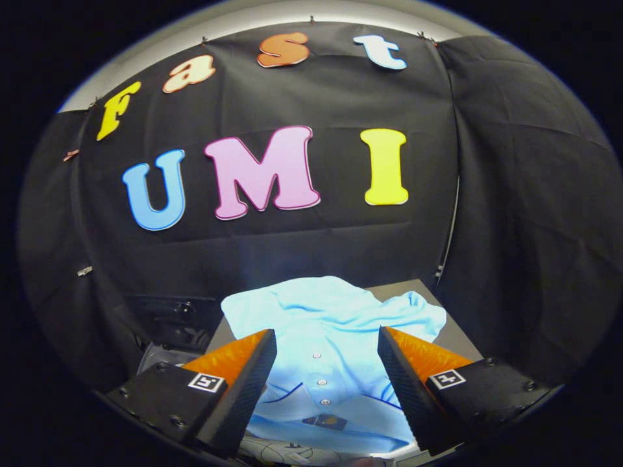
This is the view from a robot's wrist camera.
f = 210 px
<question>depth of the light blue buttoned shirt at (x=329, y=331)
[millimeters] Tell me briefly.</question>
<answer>Somewhere near 255 millimeters.</answer>
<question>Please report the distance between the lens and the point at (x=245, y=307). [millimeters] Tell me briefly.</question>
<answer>Roughly 357 millimeters.</answer>
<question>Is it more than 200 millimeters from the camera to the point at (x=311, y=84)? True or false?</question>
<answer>true</answer>
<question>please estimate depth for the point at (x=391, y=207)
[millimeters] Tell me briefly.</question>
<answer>Somewhere near 719 millimeters.</answer>
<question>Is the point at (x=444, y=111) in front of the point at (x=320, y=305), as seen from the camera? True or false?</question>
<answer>false</answer>
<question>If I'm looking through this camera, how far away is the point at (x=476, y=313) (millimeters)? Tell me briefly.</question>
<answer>Estimated at 622 millimeters.</answer>
